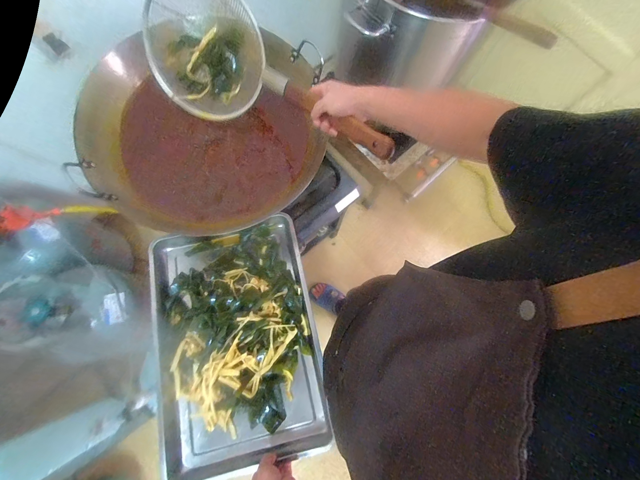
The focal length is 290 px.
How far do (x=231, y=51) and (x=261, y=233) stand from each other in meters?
0.49

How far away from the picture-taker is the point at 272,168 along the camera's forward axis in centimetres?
80.6

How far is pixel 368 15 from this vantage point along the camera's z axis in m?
0.86

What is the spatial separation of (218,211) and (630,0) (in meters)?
1.26

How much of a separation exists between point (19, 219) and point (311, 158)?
86.2cm

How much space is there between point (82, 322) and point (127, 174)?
532mm

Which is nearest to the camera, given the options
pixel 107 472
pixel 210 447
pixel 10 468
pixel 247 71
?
pixel 10 468

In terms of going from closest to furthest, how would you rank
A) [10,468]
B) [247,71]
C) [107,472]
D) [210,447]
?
[10,468]
[210,447]
[247,71]
[107,472]

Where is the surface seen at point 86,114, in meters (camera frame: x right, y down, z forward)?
(-0.542, -0.292, 0.663)

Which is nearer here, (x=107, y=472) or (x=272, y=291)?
(x=272, y=291)

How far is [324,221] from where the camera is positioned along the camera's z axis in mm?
957

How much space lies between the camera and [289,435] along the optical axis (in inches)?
28.68

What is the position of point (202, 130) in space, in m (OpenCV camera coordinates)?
(-0.325, -0.302, 0.788)

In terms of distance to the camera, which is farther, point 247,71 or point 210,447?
point 247,71

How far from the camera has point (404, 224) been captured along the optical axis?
165.7cm

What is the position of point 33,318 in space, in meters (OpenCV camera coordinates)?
(-0.786, 0.216, 0.783)

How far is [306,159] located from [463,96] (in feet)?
1.43

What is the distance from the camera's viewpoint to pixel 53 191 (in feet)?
3.33

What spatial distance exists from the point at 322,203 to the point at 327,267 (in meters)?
0.69

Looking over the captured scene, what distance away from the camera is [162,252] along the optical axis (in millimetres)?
822

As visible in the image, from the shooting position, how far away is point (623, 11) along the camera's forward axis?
2.670ft

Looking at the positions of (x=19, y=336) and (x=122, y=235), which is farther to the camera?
(x=122, y=235)

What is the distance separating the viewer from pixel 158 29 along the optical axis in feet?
2.26
